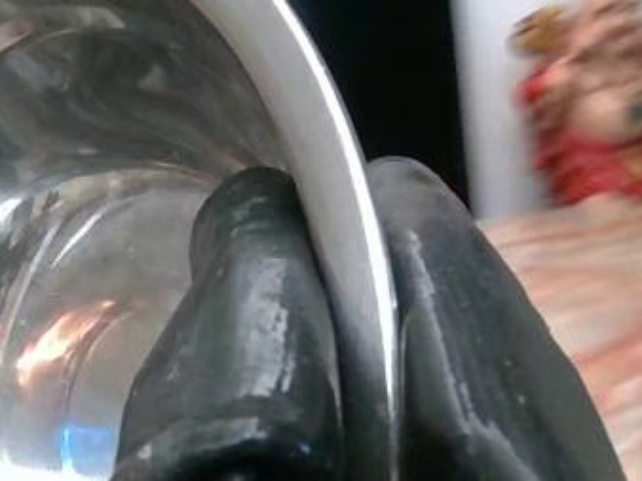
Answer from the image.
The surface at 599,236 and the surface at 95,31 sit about 94 cm from each other.
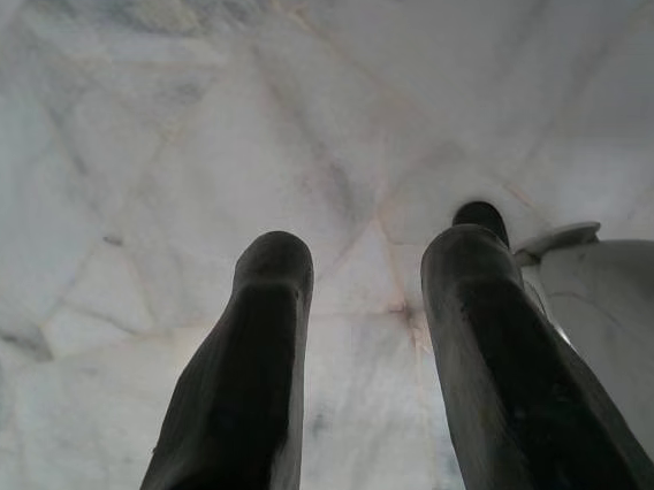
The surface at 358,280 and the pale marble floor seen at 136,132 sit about 37 cm from each other.
